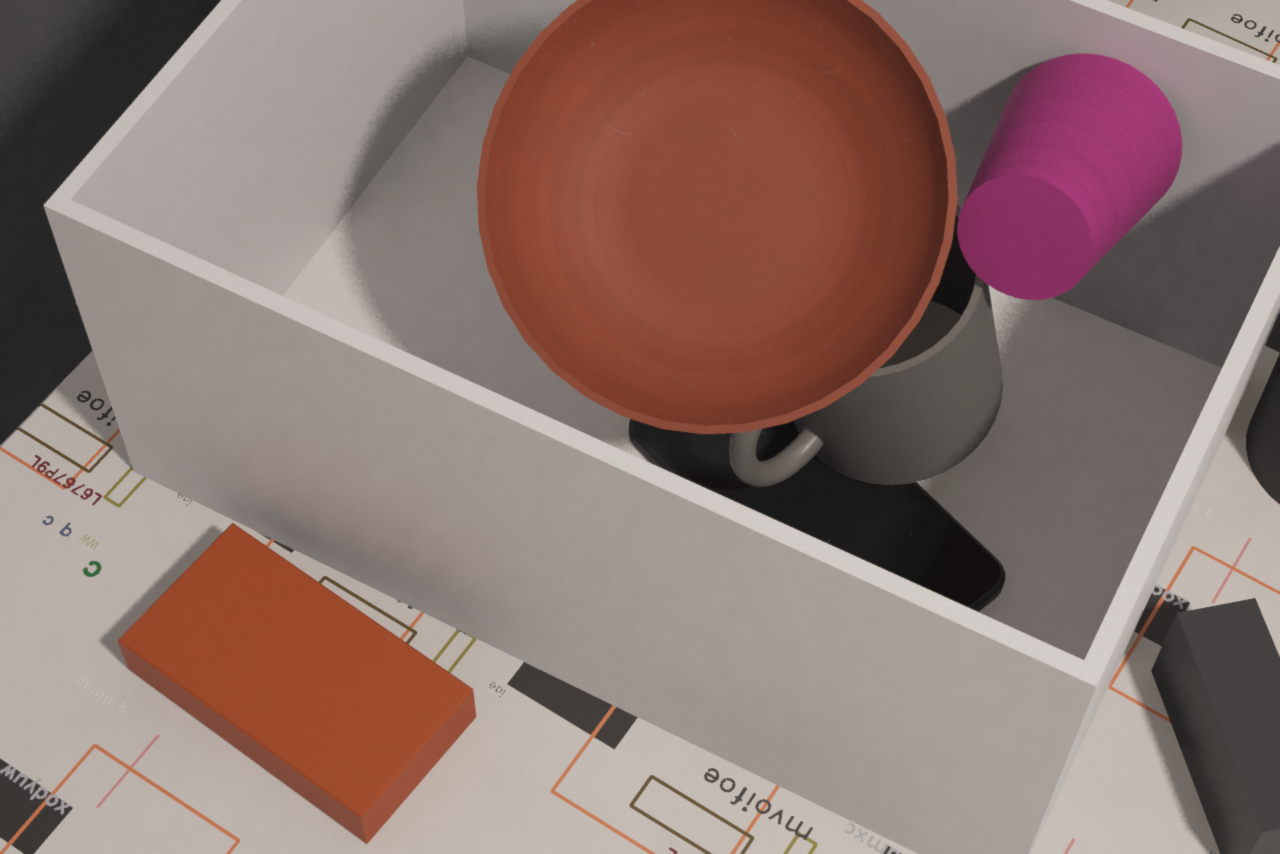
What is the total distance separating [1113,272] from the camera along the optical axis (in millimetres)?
913

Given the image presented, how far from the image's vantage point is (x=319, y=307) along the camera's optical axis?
3.076ft

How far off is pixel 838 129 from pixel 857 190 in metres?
0.023

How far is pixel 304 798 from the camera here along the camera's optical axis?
0.819 meters

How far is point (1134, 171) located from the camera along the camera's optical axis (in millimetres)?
794

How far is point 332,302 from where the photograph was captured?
0.939m

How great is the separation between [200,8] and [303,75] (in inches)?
18.20

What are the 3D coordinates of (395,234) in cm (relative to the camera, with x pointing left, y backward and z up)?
(10.5, -95.9, 8.3)

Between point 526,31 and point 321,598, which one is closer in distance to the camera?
point 321,598

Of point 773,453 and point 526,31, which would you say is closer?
point 773,453

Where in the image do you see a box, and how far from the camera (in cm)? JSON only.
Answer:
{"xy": [299, 681], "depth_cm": 81.8}

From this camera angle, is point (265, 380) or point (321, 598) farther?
point (321, 598)

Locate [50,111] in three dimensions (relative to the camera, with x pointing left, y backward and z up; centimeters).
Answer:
(32.4, -122.8, 17.3)

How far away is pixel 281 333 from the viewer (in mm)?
740

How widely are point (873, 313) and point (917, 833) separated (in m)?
0.186

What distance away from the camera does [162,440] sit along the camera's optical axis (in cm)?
85.8

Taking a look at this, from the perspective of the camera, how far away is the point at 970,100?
0.876m

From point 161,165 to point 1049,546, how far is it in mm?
369
